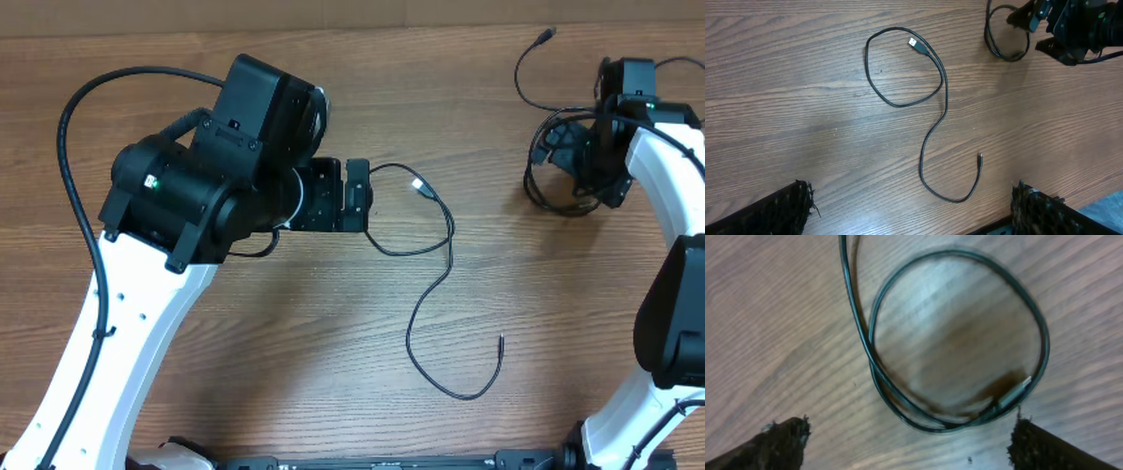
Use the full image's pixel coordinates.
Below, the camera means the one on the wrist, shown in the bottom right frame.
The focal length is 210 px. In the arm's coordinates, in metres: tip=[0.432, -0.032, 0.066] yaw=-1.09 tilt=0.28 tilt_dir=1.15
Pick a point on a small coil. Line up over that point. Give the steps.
Small coil: at (1045, 338)
Spot straight below the gripper: (928, 376)
Gap right in the image ≈ 0.079 m
Gap up in the image ≈ 0.033 m
Image right, in the arm's axes = (cos(yaw), sin(yaw)) = (cos(-1.09), sin(-1.09)) = (0.462, -0.887)
Image up, in the arm's axes = (-sin(yaw), cos(yaw)) = (0.887, 0.462)
Move = gap right * image right + gap up * image up = 0.079 * (0.462, -0.887) + 0.033 * (0.887, 0.462) = (0.066, -0.055) m
Goal = tip + move = (0.432, -0.032) + (0.066, -0.055) = (0.498, -0.087) m
Distance to move = sqrt(0.066^2 + (-0.055)^2) = 0.086 m
Lined up before moving (within 0.02 m)? 0.086 >= 0.02, so no
